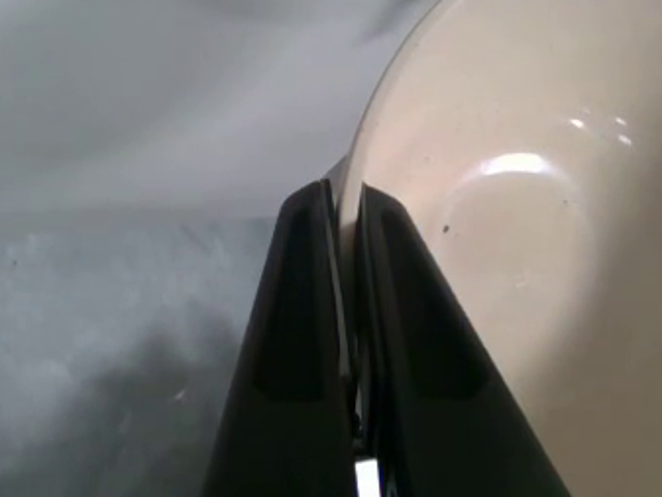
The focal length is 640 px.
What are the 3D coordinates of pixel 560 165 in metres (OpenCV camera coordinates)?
(0.064, -0.023, 0.182)

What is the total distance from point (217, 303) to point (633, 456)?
2.061 feet

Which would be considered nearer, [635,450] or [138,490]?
[635,450]

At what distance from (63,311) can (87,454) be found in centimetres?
15.9

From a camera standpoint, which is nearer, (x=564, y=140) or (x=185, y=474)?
(x=564, y=140)

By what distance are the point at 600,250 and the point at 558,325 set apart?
2.4cm

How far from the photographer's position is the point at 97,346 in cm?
70.6

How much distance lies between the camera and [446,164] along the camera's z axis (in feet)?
0.55

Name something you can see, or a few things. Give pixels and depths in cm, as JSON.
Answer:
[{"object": "large bowl", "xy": [651, 250], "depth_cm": 18.6}]

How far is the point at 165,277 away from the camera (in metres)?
0.74

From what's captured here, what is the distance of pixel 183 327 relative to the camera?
74.4cm

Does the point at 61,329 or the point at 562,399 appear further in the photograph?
the point at 61,329

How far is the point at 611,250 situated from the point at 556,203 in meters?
0.02

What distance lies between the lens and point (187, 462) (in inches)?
28.73

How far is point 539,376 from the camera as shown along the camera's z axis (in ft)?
0.60

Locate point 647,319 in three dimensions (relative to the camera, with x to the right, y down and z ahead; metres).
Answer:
(0.088, 0.020, 0.185)

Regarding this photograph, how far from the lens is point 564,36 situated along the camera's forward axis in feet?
0.50

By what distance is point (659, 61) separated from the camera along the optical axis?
163 mm
